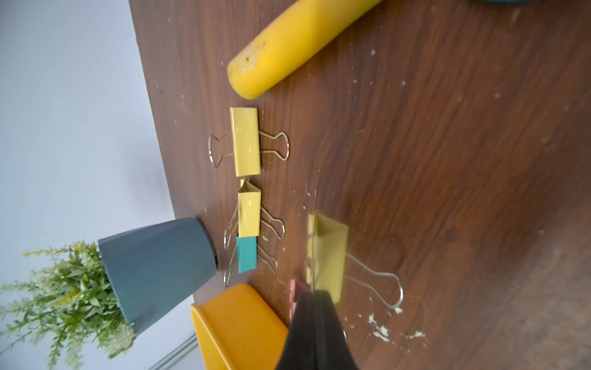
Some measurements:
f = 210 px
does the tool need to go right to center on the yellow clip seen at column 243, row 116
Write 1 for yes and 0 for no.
0
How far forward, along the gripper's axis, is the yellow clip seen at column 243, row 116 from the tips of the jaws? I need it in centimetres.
About 10.3 cm.
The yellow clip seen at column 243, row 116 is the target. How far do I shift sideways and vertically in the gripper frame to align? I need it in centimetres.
Left by 4.9 cm, then up by 6.2 cm.
